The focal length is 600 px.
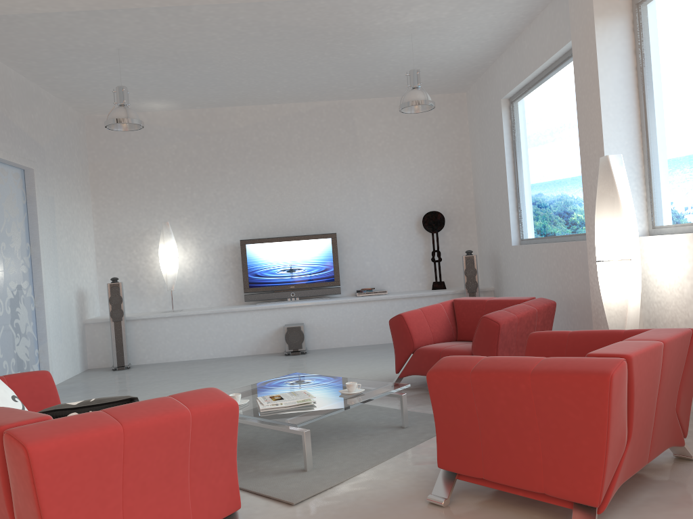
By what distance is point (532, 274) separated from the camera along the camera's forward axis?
676 cm

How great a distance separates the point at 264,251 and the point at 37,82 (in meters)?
3.43

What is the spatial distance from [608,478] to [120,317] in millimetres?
6526

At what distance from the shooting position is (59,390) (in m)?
6.53

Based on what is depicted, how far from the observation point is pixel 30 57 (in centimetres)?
614

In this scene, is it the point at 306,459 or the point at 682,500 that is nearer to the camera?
the point at 682,500

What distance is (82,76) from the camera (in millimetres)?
6845

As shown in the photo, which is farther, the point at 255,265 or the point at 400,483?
the point at 255,265

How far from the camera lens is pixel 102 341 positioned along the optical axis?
793cm

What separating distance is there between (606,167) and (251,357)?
5.19 metres

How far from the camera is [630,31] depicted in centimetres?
456

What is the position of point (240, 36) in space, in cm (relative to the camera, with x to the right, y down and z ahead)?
(-106, -223, 601)

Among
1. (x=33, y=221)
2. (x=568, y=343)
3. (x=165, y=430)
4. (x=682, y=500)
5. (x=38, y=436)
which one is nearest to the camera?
(x=38, y=436)

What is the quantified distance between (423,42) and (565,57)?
1.57 meters

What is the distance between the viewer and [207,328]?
8017mm

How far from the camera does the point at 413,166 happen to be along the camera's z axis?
28.8ft

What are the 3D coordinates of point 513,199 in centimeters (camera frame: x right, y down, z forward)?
(205, -73, 736)

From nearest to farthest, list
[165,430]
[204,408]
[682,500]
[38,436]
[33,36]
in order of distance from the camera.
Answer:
[38,436] < [165,430] < [204,408] < [682,500] < [33,36]

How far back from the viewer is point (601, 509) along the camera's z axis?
2.42m

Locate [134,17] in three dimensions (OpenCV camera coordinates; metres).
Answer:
(-1.90, -2.17, 5.37)

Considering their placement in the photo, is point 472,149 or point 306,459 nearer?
point 306,459

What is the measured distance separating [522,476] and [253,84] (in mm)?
6262

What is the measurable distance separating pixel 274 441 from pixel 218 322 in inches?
164
